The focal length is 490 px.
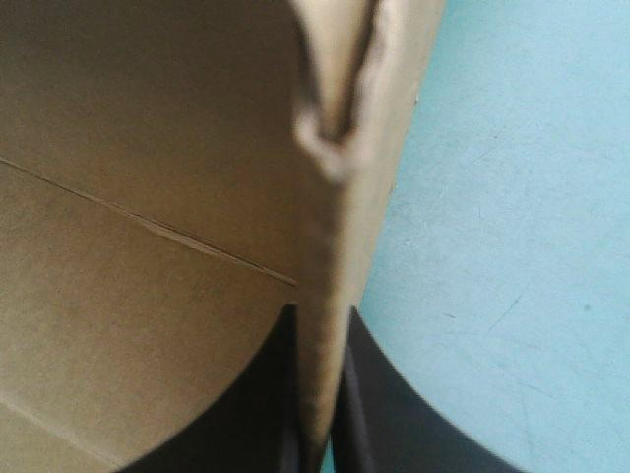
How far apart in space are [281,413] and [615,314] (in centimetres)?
25.8

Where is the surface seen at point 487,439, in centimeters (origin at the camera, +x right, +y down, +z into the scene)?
(8.9, 11.5, 25.1)

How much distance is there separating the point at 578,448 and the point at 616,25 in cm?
27.4

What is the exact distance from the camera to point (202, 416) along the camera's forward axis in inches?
2.89

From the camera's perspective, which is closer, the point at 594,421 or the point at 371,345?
the point at 371,345

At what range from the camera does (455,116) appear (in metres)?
0.321

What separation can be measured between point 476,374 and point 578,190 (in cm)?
12.7

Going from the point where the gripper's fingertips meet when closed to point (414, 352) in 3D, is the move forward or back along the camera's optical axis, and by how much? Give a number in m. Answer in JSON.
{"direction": "forward", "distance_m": 0.147}

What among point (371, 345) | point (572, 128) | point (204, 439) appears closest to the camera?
point (204, 439)

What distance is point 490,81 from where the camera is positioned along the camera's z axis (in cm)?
32.8

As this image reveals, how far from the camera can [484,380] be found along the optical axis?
26.1 centimetres

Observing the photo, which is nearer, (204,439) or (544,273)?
(204,439)

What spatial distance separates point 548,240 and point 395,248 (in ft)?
0.290

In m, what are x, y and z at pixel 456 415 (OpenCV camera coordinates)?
(0.074, 0.105, 0.256)

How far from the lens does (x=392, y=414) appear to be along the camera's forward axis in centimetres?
7.4

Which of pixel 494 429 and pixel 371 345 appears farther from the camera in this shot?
pixel 494 429

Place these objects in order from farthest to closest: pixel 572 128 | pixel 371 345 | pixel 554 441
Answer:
pixel 572 128
pixel 554 441
pixel 371 345

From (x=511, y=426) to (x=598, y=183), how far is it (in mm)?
151

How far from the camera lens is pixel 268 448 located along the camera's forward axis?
0.210 feet

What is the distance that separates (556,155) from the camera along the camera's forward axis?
0.998 ft

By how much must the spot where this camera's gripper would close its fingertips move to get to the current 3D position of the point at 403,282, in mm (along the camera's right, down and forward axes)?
(51, 8, 162)

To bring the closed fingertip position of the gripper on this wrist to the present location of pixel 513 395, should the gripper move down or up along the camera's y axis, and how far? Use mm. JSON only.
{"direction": "down", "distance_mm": 63}

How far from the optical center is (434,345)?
10.63 inches

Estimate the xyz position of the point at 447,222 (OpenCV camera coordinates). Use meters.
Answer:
(0.081, 0.005, 0.295)

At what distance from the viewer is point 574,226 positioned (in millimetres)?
287

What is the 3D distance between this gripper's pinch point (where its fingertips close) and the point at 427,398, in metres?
0.164

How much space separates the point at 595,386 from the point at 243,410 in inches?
9.73
